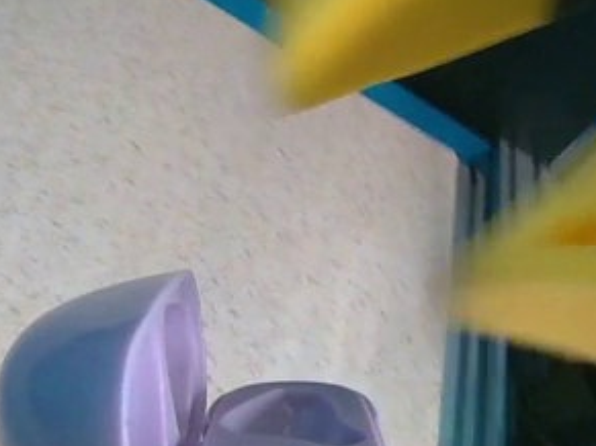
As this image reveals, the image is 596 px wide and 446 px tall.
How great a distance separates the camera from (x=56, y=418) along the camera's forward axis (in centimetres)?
6.4

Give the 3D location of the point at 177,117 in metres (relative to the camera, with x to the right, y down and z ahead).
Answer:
(-0.084, -0.073, 0.558)

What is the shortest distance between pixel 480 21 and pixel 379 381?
1.312 feet

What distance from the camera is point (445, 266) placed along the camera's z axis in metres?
0.609

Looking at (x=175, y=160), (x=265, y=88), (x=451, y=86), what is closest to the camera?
(x=175, y=160)

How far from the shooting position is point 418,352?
536 mm

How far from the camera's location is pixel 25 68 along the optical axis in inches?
20.20

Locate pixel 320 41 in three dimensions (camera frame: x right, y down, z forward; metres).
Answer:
(0.003, -0.023, 0.100)

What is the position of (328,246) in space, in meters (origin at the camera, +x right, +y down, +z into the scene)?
(0.021, 0.017, 0.556)

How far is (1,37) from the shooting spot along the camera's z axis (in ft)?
1.700

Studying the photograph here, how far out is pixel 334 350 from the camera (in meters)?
0.499

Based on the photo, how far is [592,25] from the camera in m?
0.684

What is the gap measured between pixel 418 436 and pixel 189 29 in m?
0.354

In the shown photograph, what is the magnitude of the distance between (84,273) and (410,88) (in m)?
0.420

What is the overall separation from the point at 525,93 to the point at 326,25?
0.677m

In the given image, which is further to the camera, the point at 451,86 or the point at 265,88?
the point at 451,86

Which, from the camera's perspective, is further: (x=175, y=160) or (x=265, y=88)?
(x=265, y=88)

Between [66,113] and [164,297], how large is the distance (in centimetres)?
45.3

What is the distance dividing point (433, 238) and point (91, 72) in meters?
0.283

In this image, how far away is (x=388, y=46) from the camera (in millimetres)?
112

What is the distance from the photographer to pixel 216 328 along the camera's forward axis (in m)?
0.462

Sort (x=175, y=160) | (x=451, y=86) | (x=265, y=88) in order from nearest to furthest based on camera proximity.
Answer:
(x=175, y=160) < (x=265, y=88) < (x=451, y=86)

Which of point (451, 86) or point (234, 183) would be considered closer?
point (234, 183)
